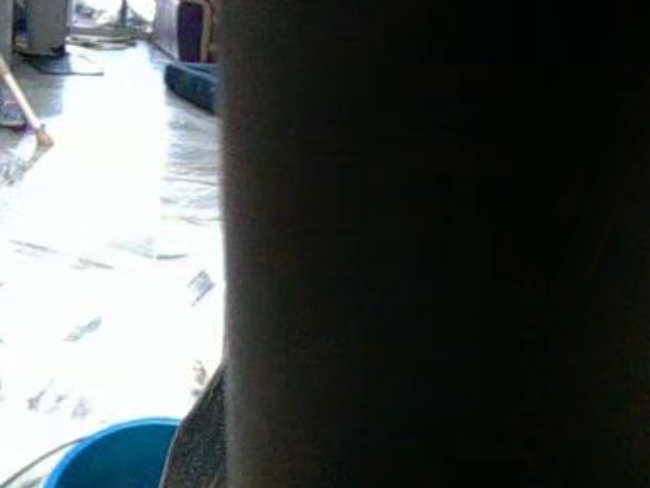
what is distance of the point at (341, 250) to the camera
6.2 cm

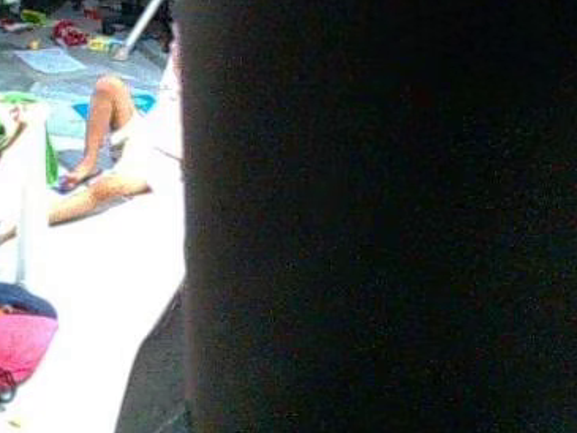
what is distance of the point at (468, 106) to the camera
6.2 cm

